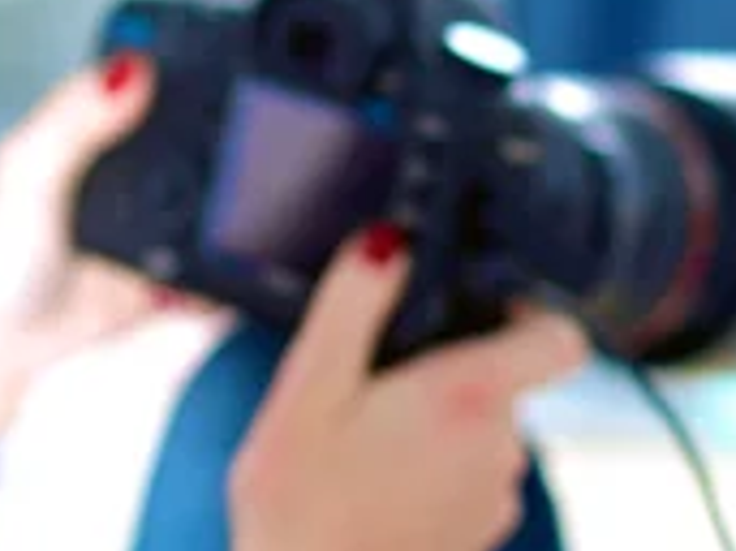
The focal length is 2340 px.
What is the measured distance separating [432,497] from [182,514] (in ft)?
0.39

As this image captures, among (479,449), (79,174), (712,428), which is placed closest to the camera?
(479,449)

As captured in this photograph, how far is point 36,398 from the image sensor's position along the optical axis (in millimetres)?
1215

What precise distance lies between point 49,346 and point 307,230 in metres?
0.15

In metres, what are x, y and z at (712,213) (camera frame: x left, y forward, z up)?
(-0.15, 0.98, 0.03)

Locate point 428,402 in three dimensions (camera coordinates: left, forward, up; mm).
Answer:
(-21, 799, -43)

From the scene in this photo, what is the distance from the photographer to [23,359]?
3.15 ft

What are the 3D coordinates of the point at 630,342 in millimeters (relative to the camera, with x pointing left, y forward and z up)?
(-113, 1000, -29)

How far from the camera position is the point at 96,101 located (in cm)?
94

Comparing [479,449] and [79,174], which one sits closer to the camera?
[479,449]

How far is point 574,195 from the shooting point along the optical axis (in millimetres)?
851

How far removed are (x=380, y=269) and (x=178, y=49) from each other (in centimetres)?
16

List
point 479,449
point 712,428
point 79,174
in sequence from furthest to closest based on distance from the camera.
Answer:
point 712,428, point 79,174, point 479,449

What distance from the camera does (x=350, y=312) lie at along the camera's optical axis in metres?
0.81

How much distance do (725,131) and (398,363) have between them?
0.25 metres

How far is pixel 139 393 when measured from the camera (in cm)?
123

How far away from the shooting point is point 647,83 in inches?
40.8

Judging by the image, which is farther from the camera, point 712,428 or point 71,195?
point 712,428

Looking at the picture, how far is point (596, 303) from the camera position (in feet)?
2.87

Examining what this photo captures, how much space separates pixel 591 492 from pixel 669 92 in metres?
0.20

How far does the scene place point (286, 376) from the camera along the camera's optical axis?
81cm

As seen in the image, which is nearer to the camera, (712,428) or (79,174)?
(79,174)

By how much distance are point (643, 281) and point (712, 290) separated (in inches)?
2.8
